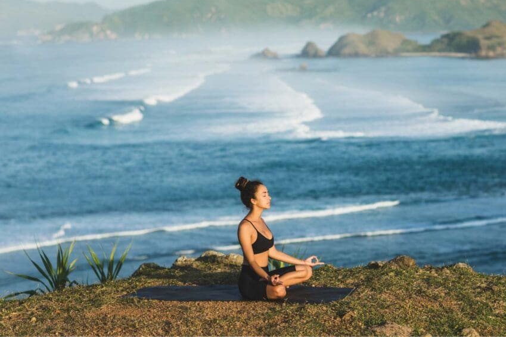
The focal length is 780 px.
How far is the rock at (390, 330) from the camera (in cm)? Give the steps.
Edges: (374, 330), (412, 330)
True size ≈ 35.3 cm
Size in the image = 412 − 374 = 38 px
Depth = focal length × true size / size in the image = 780 × 35.3 / 38 = 724.6 cm
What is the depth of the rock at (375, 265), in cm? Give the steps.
Edges: (366, 265), (384, 265)
True size ≈ 24.2 cm
Size in the image = 384 − 366 = 18 px
Depth = focal length × true size / size in the image = 780 × 24.2 / 18 = 1048.7 cm
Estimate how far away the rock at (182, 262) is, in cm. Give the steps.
Edges: (173, 261), (194, 261)
True size ≈ 27.6 cm
Size in the image = 194 − 173 = 21 px
Depth = focal length × true size / size in the image = 780 × 27.6 / 21 = 1025.1 cm
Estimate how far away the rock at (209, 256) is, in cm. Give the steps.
Edges: (198, 257), (224, 258)
True size ≈ 36.9 cm
Size in the image = √((224 − 198)² + (258 − 257)²) = 26 px
Depth = focal length × true size / size in the image = 780 × 36.9 / 26 = 1107.0 cm
